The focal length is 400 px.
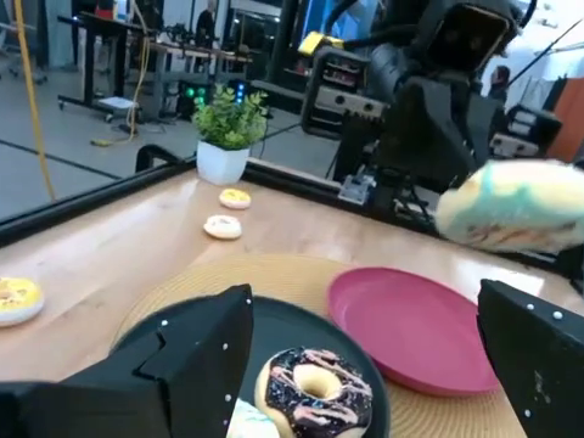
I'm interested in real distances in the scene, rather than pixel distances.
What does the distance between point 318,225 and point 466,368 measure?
33.7 cm

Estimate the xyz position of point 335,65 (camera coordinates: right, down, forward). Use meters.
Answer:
(0.028, -0.097, 0.248)

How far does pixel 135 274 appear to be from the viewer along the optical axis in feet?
1.367

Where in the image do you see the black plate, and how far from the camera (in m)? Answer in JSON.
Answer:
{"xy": [278, 329], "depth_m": 0.355}

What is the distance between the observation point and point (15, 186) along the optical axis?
2.505 meters

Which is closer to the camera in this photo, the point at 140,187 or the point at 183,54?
the point at 140,187

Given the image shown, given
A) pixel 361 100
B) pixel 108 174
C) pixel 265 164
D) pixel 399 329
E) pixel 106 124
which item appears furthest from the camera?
pixel 106 124

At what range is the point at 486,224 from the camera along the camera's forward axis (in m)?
0.183

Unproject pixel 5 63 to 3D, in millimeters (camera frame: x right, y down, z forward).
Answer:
(-3442, -1874, 5051)

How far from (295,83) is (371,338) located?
40.23 inches

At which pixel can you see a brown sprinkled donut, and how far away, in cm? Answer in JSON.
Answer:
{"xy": [316, 388], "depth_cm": 27.4}

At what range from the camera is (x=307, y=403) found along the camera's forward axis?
252 mm

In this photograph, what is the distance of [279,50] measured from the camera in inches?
47.92

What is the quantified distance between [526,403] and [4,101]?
16.591 feet

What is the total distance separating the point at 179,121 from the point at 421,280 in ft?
15.987

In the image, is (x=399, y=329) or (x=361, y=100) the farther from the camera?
(x=399, y=329)

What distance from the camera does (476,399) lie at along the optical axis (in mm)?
336

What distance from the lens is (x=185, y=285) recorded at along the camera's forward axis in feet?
1.352

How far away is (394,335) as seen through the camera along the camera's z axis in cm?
39.2
